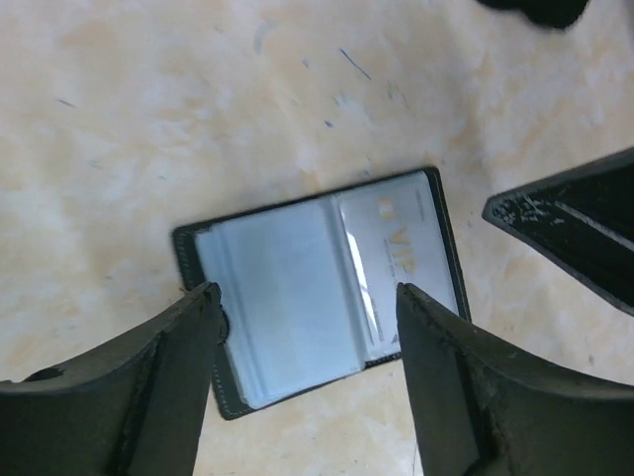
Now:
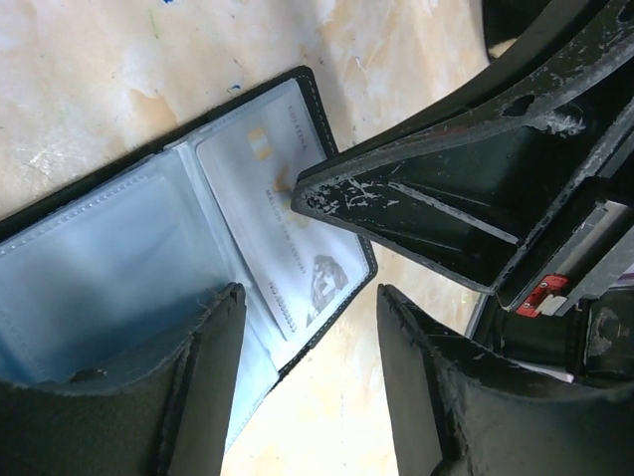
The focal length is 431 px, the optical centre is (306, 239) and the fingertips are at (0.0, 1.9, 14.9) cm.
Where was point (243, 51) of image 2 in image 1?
[374, 153]
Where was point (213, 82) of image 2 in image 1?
[351, 168]
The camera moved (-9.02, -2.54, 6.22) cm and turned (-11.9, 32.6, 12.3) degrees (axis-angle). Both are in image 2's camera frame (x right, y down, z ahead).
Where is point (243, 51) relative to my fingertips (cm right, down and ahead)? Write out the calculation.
Same point in image 1: (374, 153)
Lens distortion: small
With the camera's turn undone = (374, 153) rotated by (11.9, -32.6, -12.3) degrees = (78, 54)
Disparity in x = 78 - 243 = -165 px
Pixels from centre = 78 - 306 = -228 px
Depth = (focal length * move right - pixels from centre * move ahead) / disparity = (431 * (-9.02) - (-228) * 6.22) / (-165) = (-3887.62 - (-1418.16)) / (-165) = -2469.46 / (-165) = 15.0 cm
Right of the camera = (x - centre x) * depth / focal length = (243 - 306) * 15.0 / 431 = -2.2 cm
Down from the camera = (y - centre y) * depth / focal length = (51 - 239) * 15.0 / 431 = -6.5 cm
Offset = (right, down, depth) - fingertips = (-2.2, -6.5, 15.0) - (0.0, 1.9, 14.9) = (-2.2, -8.4, 0.1) cm
Between the fingers? no
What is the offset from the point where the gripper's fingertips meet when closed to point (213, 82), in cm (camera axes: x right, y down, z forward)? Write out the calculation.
Same point in image 1: (351, 168)
Lens distortion: small
With the camera's turn undone = (351, 168) rotated by (11.9, -32.6, -12.3) degrees = (53, 74)
Disparity in x = 53 - 213 = -160 px
Pixels from centre = 53 - 306 = -253 px
Depth = (focal length * move right - pixels from centre * move ahead) / disparity = (431 * (-9.02) - (-253) * 6.22) / (-160) = (-3887.62 - (-1573.66)) / (-160) = -2313.96 / (-160) = 14.5 cm
Right of the camera = (x - centre x) * depth / focal length = (213 - 306) * 14.5 / 431 = -3.1 cm
Down from the camera = (y - centre y) * depth / focal length = (82 - 239) * 14.5 / 431 = -5.3 cm
Offset = (right, down, depth) - fingertips = (-3.1, -5.3, 14.5) - (0.0, 1.9, 14.9) = (-3.1, -7.2, -0.4) cm
Between the fingers? no
